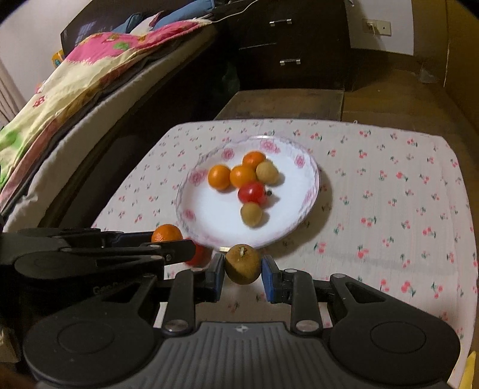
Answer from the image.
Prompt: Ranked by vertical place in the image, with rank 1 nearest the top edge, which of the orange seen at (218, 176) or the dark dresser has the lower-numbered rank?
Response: the dark dresser

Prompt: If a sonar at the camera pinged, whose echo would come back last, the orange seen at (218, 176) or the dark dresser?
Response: the dark dresser

